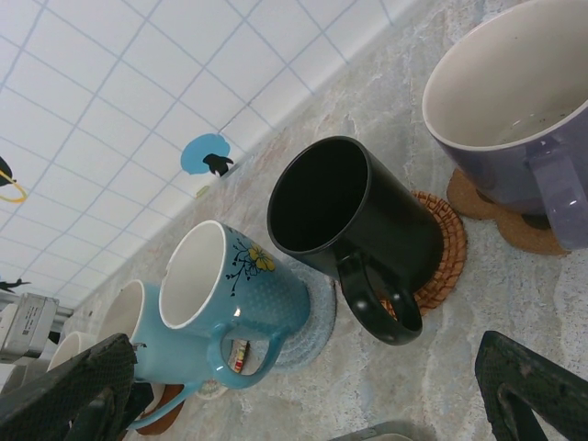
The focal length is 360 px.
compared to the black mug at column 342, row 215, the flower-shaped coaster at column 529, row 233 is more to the right in this shot.
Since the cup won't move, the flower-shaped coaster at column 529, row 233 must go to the left in the image to meet it.
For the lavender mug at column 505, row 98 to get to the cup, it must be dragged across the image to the left.
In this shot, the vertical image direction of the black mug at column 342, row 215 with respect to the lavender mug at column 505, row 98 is down.
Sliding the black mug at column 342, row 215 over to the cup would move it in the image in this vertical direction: down.
